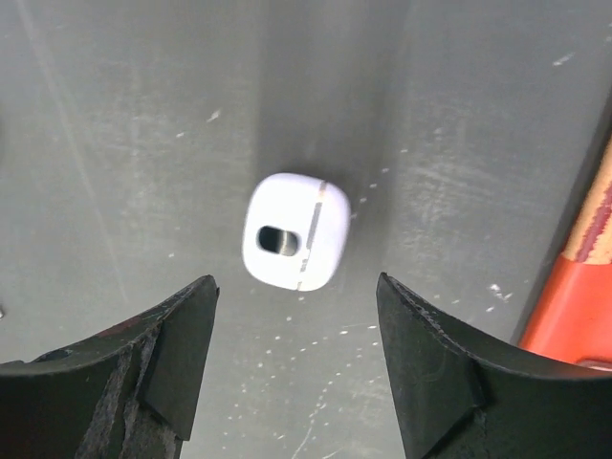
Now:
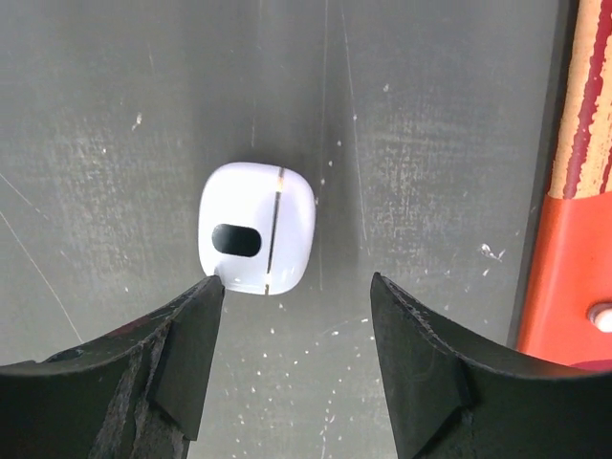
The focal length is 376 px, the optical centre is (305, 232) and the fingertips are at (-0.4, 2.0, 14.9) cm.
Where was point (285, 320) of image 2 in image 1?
[302, 312]
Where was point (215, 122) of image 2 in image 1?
[280, 131]
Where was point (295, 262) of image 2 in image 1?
[325, 266]
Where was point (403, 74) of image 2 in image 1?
[455, 121]
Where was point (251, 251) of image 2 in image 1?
[288, 252]
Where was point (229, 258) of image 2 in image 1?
[268, 254]
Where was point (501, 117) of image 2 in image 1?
[535, 176]
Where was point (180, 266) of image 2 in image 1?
[222, 245]
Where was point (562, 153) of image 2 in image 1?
[583, 221]
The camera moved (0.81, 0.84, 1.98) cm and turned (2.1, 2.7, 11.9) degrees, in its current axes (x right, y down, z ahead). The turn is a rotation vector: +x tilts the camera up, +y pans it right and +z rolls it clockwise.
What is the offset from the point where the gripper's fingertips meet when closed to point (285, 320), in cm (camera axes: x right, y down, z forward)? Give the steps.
Match in image 1: (302, 312)
Lens distortion: small
With the camera's turn undone = (302, 312) rotated by (-2.1, -2.7, -11.9) degrees = (302, 327)
Parallax in x = 302 − 285 = 17 px
Pixels from centre = 302 − 305 = -3 px
Depth = (focal length × move right − pixels from centre × move ahead) ÷ parallax = (376 × 0.81 − (-3) × 1.98) ÷ 17 = (304.56 − (-5.94)) ÷ 17 = 310.5 ÷ 17 = 18.3 cm
Right of the camera = (x − centre x) × depth ÷ focal length = (285 − 305) × 18.3 ÷ 376 = -1.0 cm
Down from the camera = (y − centre y) × depth ÷ focal length = (320 − 232) × 18.3 ÷ 376 = 4.3 cm
From the fingertips = (right, down, depth) − fingertips = (-1.0, 4.3, 18.3) − (-0.4, 2.0, 14.9) = (-0.6, 2.3, 3.4) cm
Between the fingers? no
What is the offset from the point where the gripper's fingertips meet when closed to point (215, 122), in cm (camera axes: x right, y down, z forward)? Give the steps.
Match in image 1: (280, 131)
Lens distortion: small
With the camera's turn undone = (280, 131) rotated by (-2.1, -2.7, -11.9) degrees = (244, 154)
Parallax in y = 154 − 122 = 32 px
Pixels from centre = 154 − 232 = -78 px
Depth = (focal length × move down − pixels from centre × move ahead) ÷ parallax = (376 × 0.84 − (-78) × 1.98) ÷ 32 = (315.84 − (-154.44)) ÷ 32 = 470.28 ÷ 32 = 14.7 cm
Right of the camera = (x − centre x) × depth ÷ focal length = (215 − 305) × 14.7 ÷ 376 = -3.5 cm
Down from the camera = (y − centre y) × depth ÷ focal length = (122 − 232) × 14.7 ÷ 376 = -4.3 cm
From the fingertips = (right, down, depth) − fingertips = (-3.5, -4.3, 14.7) − (-0.4, 2.0, 14.9) = (-3.1, -6.3, -0.2) cm
Between the fingers? no
